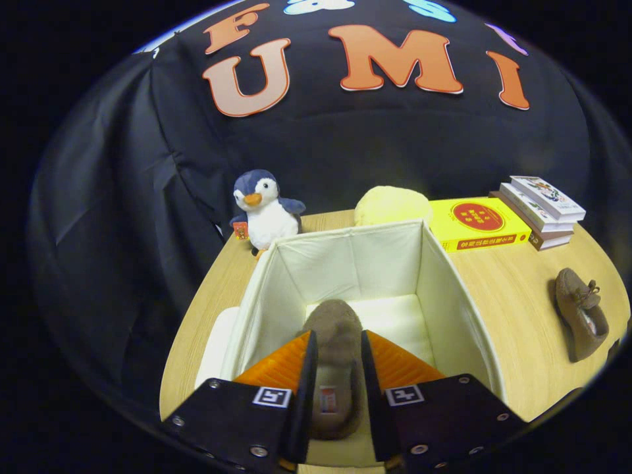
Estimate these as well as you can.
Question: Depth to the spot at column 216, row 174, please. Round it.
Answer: about 71 centimetres

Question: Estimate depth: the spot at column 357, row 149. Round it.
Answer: about 56 centimetres

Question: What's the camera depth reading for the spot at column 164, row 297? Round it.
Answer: about 71 centimetres

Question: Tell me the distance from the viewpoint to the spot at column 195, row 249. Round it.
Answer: about 83 centimetres

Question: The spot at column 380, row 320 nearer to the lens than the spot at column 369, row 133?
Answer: yes

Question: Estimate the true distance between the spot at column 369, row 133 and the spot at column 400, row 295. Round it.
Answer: about 49 centimetres

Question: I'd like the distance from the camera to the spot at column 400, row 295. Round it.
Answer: about 31 centimetres

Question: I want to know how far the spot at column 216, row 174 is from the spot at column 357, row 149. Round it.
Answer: about 51 centimetres

